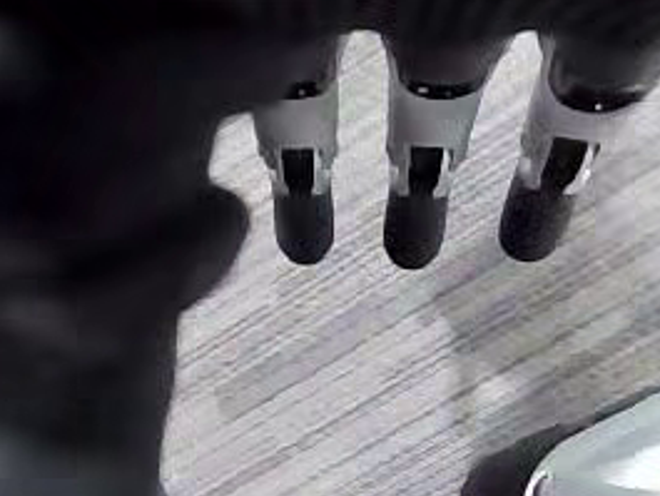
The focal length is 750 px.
| the spot at pixel (252, 397) camera depth | 60.3 centimeters |
| closer one (the spot at pixel (427, 360), the spot at pixel (476, 48)) | The spot at pixel (476, 48) |
| the spot at pixel (579, 90) z-depth | 16.3 centimeters |
| the spot at pixel (621, 93)-the spot at pixel (422, 340) closer to camera | The spot at pixel (621, 93) |
| camera-to-spot at pixel (275, 442) distance | 59.0 centimeters |
| the spot at pixel (621, 93) / the spot at pixel (422, 340) distance | 44.4 centimeters |
